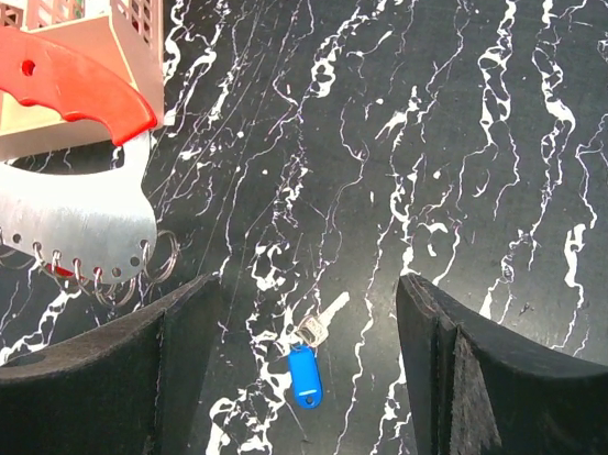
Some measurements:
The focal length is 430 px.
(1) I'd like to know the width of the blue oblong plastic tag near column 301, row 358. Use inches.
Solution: Maybe 0.9 inches.
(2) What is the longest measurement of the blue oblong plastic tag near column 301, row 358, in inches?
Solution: It comes to about 1.9 inches.
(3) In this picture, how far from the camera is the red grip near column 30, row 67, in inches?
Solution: Somewhere near 7.0 inches.
